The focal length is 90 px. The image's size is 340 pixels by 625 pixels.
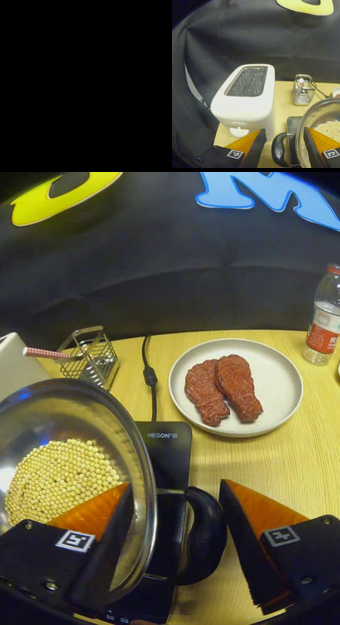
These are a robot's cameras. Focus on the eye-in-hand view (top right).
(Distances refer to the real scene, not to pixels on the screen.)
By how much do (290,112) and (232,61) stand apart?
0.400 metres

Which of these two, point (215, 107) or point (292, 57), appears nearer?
point (215, 107)

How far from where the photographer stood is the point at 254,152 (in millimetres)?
78

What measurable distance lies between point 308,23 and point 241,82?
41.6 cm

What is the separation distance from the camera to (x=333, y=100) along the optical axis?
168 mm

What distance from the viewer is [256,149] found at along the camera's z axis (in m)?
0.085

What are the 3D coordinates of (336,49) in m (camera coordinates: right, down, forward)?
(0.413, -0.236, 0.317)

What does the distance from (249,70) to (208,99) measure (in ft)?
1.926

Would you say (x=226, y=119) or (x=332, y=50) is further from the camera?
(x=332, y=50)

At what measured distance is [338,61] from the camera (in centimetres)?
34.9

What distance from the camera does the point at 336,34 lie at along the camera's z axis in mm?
271

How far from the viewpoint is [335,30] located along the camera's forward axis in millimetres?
260

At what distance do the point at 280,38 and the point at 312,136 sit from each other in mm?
422

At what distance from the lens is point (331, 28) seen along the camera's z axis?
0.873ft

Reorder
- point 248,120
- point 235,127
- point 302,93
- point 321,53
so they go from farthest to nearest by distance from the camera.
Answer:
point 321,53
point 302,93
point 235,127
point 248,120

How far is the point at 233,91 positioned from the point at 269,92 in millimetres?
82

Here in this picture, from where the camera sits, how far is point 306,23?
0.291m

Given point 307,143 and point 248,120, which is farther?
point 248,120

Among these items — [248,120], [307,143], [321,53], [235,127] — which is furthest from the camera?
[321,53]

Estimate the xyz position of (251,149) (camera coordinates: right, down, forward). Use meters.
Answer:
(-0.013, 0.084, 0.080)

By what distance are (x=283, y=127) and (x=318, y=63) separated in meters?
0.408

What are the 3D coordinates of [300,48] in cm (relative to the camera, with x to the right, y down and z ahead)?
(19.8, -20.3, 37.3)

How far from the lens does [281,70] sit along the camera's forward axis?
467 millimetres
